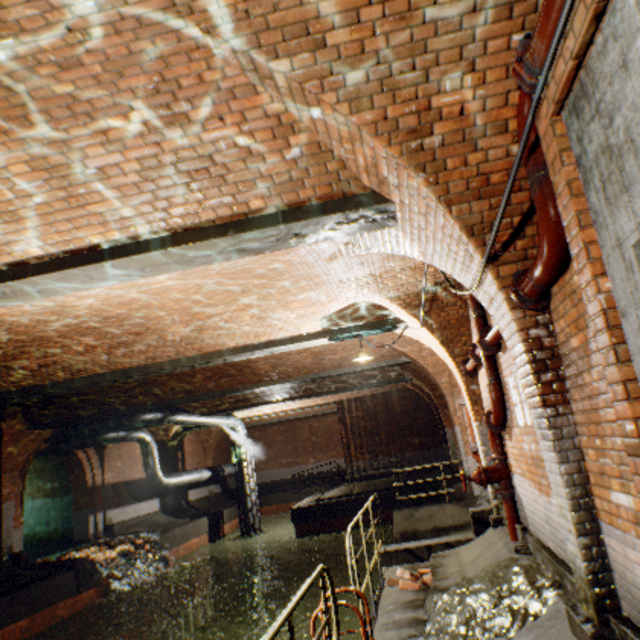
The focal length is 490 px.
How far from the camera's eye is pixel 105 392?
14.1 metres

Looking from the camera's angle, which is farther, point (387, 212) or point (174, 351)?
point (174, 351)

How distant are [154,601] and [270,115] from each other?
65.0 ft

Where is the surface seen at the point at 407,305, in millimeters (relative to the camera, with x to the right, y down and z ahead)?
(1541, -238, 8326)

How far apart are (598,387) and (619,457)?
46cm

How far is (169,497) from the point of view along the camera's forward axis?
2491 centimetres

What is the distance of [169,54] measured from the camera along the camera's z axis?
10.4 ft

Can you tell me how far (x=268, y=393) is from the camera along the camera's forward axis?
62.1 feet

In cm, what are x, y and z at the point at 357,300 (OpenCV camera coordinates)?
(69, -32, 855)

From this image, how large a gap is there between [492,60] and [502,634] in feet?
16.5

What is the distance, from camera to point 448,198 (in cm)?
382

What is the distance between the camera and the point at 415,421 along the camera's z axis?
2305 cm

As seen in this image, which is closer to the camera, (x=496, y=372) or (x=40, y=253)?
(x=40, y=253)

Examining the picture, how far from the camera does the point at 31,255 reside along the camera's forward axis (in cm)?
492

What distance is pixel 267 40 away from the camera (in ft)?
10.2

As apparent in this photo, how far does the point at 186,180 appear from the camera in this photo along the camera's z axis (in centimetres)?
421

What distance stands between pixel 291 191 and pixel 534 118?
2.16 meters

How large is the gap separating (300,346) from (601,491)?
22.9 feet

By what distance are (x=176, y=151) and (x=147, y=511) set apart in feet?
74.7

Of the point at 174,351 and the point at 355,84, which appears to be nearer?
the point at 355,84

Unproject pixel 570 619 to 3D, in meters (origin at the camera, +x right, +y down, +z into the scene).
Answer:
(2.08, 2.48, 3.79)

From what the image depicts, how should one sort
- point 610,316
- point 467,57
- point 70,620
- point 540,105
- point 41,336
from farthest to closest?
point 70,620, point 41,336, point 467,57, point 540,105, point 610,316

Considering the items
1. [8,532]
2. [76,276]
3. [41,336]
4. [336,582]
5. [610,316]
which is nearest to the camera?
[610,316]
